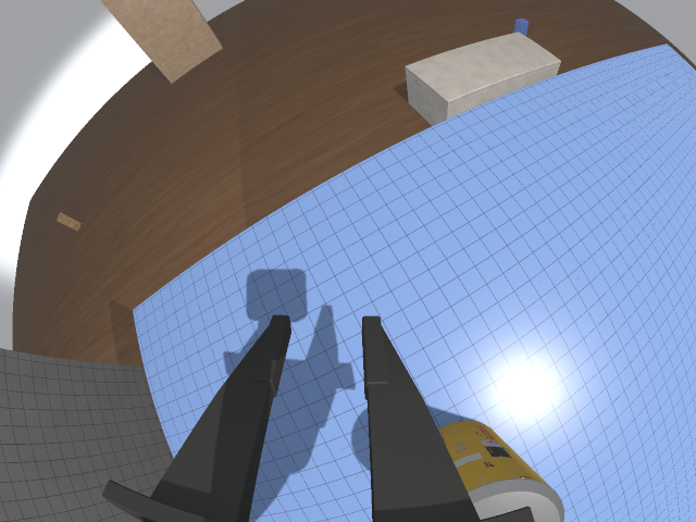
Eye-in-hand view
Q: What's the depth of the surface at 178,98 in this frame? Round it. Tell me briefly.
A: 196 cm or so.
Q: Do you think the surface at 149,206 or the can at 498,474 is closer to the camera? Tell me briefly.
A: The can at 498,474 is the nearer one.
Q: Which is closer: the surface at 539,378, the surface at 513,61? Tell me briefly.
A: That would be the surface at 539,378.
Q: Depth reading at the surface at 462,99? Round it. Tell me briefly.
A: Its depth is about 101 cm.
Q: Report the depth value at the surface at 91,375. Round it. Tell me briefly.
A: Depth: 35 cm.
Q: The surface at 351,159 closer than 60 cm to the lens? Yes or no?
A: No.
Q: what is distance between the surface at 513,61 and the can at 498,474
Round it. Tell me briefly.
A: Looks like 157 cm.
